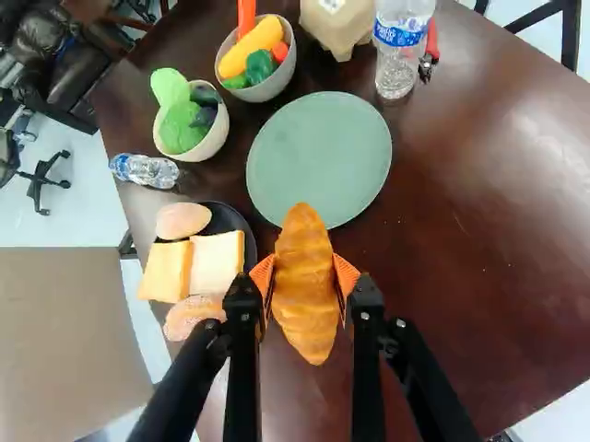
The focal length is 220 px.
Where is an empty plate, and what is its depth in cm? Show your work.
Pixel: (320, 157)
Endpoints: (248, 156), (390, 163)
Apparent size = √((390 − 248)² + (163 − 156)²) = 142 px
Physical size ≈ 25.5 cm
Depth = focal length × physical size ÷ apparent size = 220 × 25.5 ÷ 142 = 39.5 cm
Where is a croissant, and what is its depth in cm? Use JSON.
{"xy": [306, 308], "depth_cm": 17.1}
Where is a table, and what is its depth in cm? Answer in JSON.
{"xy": [461, 259], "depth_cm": 29.1}
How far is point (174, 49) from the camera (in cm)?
61.4
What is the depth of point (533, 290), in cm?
25.9
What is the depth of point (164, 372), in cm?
120.9
